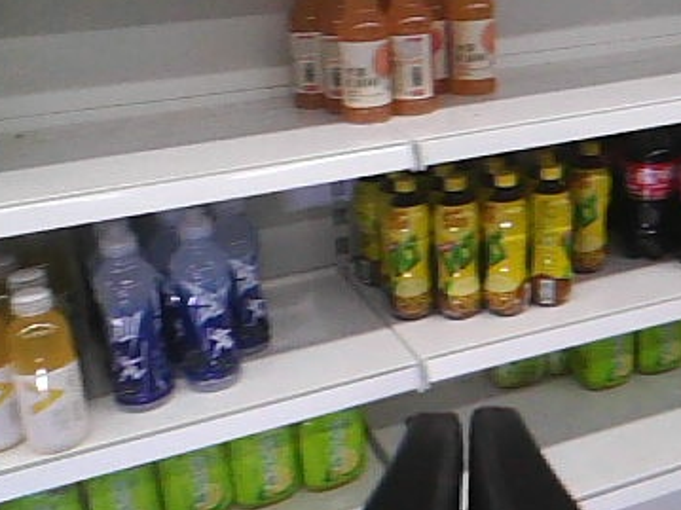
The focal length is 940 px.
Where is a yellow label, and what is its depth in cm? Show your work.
Position in the image: (549, 209)
Opposite edges: (552, 194), (552, 275)
Size in pixels = 275 − 194 = 81 px
True size ≈ 12.0 cm
Depth = focal length × true size / size in pixels = 940 × 12.0 / 81 = 139.3 cm
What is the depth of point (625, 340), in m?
1.575
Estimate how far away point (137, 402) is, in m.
1.154
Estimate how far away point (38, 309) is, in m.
1.037
